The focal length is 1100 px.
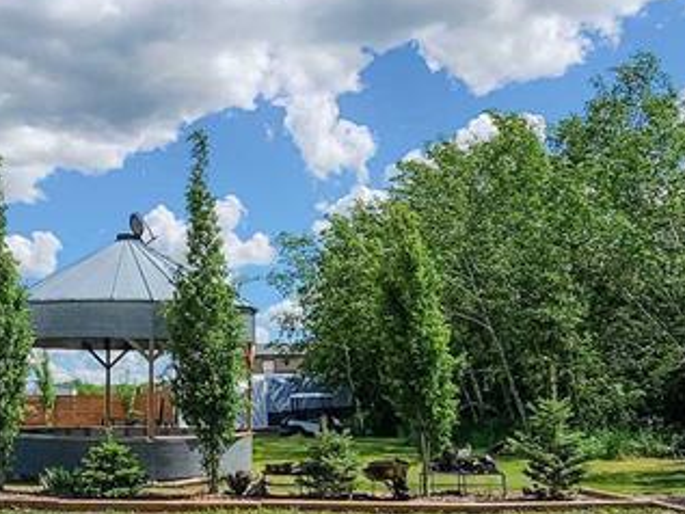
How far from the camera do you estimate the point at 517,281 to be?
3051 centimetres

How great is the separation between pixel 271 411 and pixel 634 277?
18.7 m

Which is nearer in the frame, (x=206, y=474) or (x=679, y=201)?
(x=206, y=474)

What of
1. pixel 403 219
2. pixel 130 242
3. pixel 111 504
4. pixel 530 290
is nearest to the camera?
pixel 111 504

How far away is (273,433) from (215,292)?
2514 centimetres

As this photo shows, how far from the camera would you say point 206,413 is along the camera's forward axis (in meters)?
17.0

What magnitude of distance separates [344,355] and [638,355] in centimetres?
906

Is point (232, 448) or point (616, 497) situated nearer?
point (616, 497)

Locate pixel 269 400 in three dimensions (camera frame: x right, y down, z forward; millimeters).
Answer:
(-3245, 5979, 46539)

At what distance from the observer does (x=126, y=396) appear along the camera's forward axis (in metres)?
38.9

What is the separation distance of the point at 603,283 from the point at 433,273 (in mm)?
14645

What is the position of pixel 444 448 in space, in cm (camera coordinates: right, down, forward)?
(147, 303, 1843)

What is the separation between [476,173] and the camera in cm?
3739

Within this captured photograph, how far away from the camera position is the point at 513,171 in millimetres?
34544

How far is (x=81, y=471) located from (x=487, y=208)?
779 inches

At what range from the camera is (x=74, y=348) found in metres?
20.9

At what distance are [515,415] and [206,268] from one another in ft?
56.9

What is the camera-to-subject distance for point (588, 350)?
29092mm

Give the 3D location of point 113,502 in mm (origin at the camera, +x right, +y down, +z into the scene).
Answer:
(-3145, 3359, 14853)

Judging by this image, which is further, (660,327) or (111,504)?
(660,327)

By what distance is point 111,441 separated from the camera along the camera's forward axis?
16.1 metres

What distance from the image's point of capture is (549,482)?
16976 mm

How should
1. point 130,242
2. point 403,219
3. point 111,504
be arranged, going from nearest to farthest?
1. point 111,504
2. point 403,219
3. point 130,242
